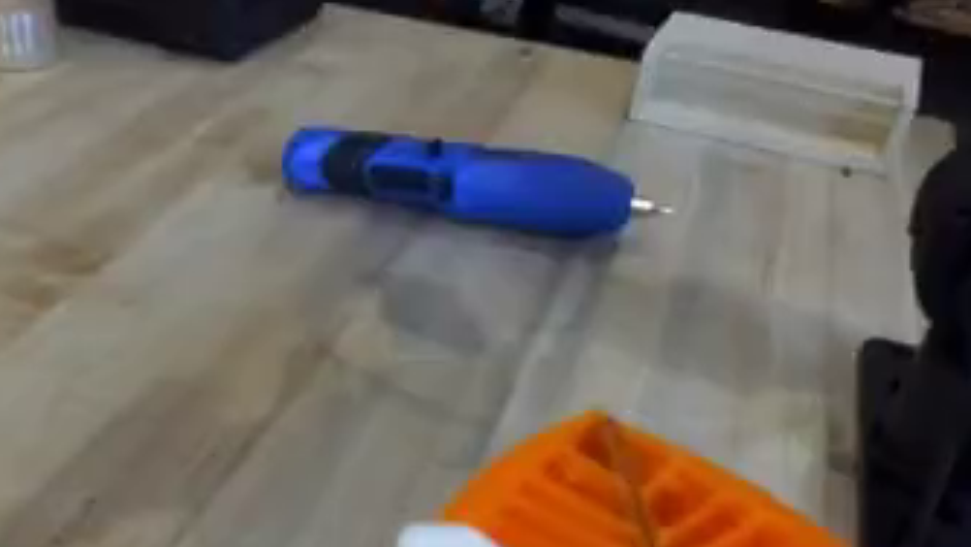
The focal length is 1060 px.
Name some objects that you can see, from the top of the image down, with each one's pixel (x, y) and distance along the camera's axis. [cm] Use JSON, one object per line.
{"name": "white wooden box", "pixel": [827, 103], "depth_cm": 74.3}
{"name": "blue electric screwdriver", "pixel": [536, 193], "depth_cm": 59.7}

